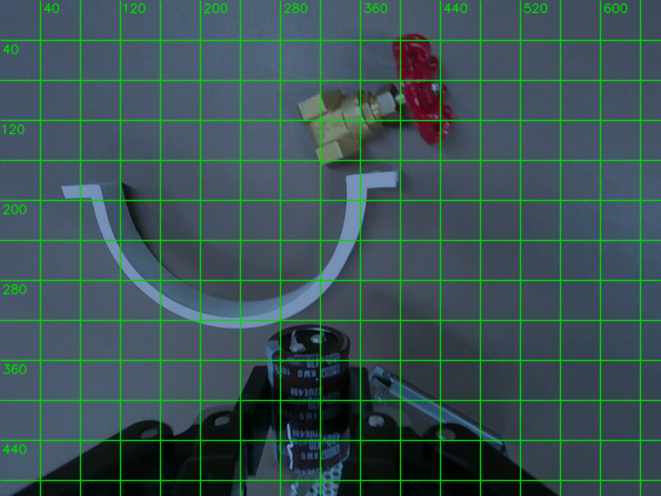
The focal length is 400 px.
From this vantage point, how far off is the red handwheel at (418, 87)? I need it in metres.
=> 0.175 meters
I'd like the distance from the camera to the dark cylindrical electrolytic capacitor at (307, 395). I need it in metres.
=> 0.135 meters
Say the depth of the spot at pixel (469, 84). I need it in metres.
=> 0.210 meters
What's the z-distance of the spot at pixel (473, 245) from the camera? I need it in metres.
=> 0.233 meters
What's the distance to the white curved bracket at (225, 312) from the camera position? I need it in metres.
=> 0.251 meters
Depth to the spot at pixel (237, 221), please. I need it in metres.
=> 0.251 meters
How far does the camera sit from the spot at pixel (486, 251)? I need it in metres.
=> 0.233 meters
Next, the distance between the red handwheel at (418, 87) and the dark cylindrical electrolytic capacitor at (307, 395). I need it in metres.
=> 0.135 meters
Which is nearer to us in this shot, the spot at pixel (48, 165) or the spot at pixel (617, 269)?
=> the spot at pixel (617, 269)
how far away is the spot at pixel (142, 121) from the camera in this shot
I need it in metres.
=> 0.243 meters
